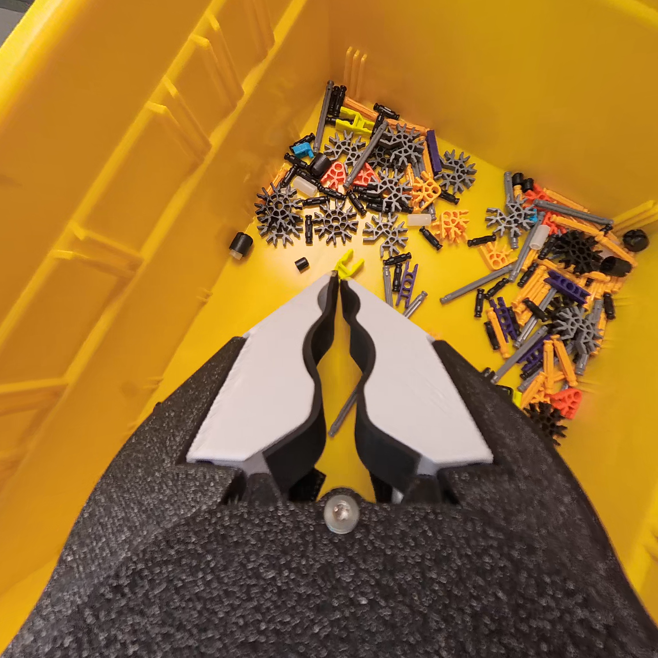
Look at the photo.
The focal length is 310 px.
<question>Which is farther from the spot the photo was taken from, the yellow bin at pixel [137, 148] or the point at [566, 300]?
(1) the yellow bin at pixel [137, 148]
(2) the point at [566, 300]</question>
<answer>2</answer>
<question>Work out how far the point at [222, 38] is from the yellow bin at pixel [137, 148].
(1) 42 mm
(2) 90 mm
(3) 20 mm
(4) 9 mm</question>
<answer>1</answer>
<question>Depth to the point at [211, 360], please.
(1) 178 mm
(2) 45 mm
(3) 90 mm
(4) 353 mm</question>
<answer>3</answer>
